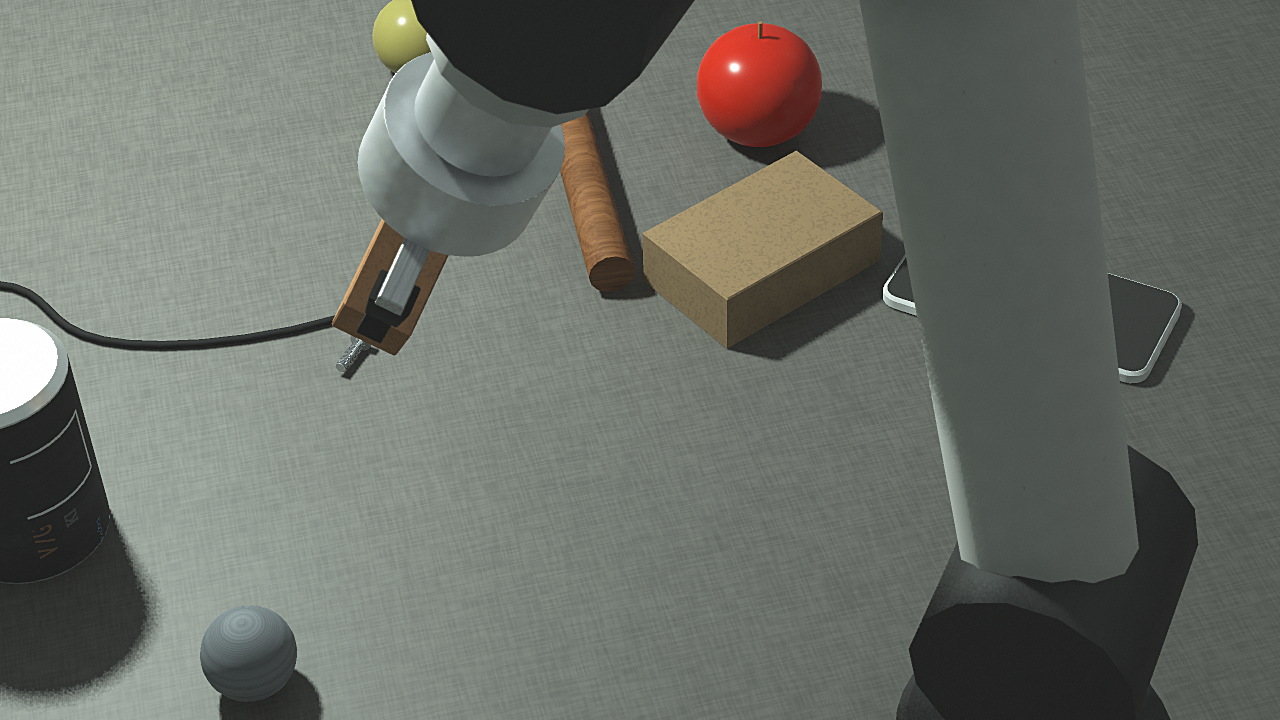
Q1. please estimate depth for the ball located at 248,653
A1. 98.6 cm

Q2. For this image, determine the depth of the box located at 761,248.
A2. 117.8 cm

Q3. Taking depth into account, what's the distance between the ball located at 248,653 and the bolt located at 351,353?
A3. 22.5 cm

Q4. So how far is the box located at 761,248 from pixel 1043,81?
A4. 47.2 cm

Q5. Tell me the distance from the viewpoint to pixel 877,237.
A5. 120.8 cm

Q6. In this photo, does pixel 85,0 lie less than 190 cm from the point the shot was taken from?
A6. yes

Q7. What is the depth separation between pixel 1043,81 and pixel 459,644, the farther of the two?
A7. 32.5 cm

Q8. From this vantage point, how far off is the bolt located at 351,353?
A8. 116.8 cm

